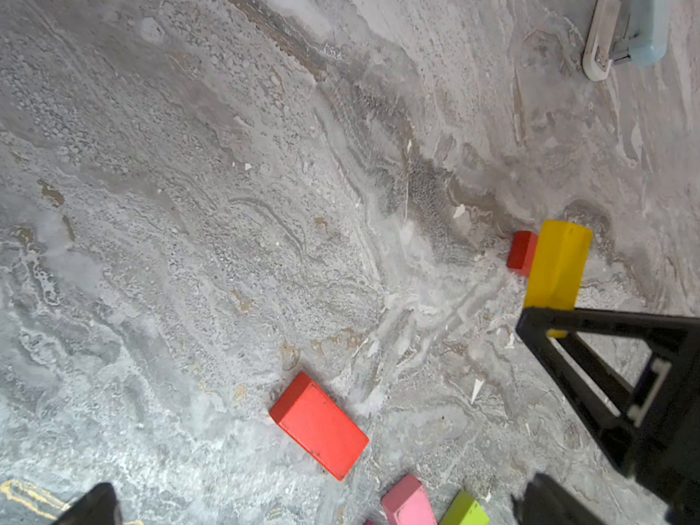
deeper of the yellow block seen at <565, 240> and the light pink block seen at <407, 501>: light pink block
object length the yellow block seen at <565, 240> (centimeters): 4.1
